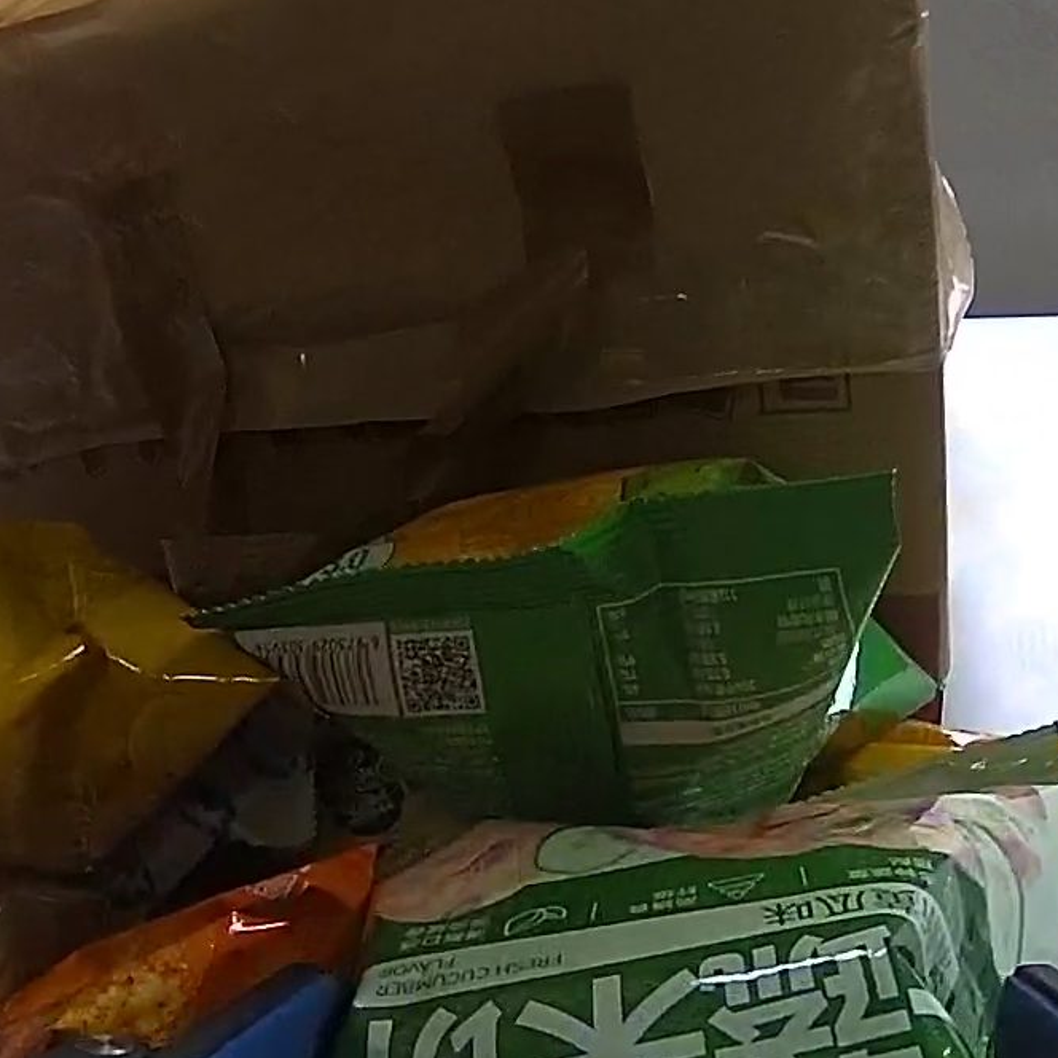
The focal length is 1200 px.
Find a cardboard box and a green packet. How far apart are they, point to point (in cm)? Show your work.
Cardboard box: at (386, 180), depth ≈ 23.8 cm
Green packet: at (615, 649), depth ≈ 21.1 cm
Gap in the image plane ≈ 11.6 cm
Depth gap = 23.8 - 21.1 = 2.7 cm
Straight-line distance = √(gap in the image plane² + depth gap²) = √(11.6² + 2.7²) = 11.9 cm
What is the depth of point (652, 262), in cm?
24.2
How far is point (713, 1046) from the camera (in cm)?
11.6
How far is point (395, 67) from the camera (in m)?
0.22
